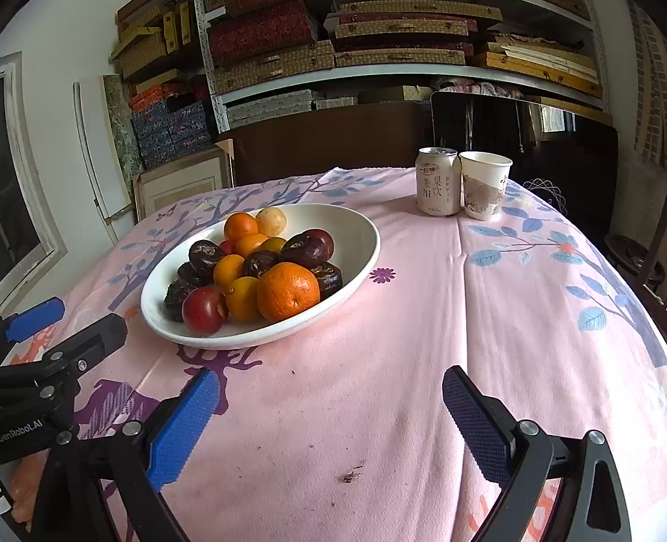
[request] So how far away from us is the surface at [423, 137] in this picture?
Options: 210 cm | 100 cm
[reply] 100 cm
[request] So how far away from us is the surface at [279, 52] in this picture?
Options: 88 cm | 847 cm | 399 cm | 188 cm
[reply] 88 cm
[request] So how far away from us is the surface at [435, 514] in this picture?
Options: 35 cm | 18 cm | 9 cm | 5 cm
[reply] 9 cm
[request] So how far away from us is the surface at [462, 183] in this picture?
Options: 72 cm | 308 cm | 149 cm | 35 cm
[reply] 35 cm
[request] So how far away from us is the surface at [277, 156] in this picture?
Options: 54 cm | 114 cm
[reply] 114 cm
[request] So how far away from us is the surface at [514, 256] in this picture?
Options: 14 cm | 26 cm
[reply] 26 cm
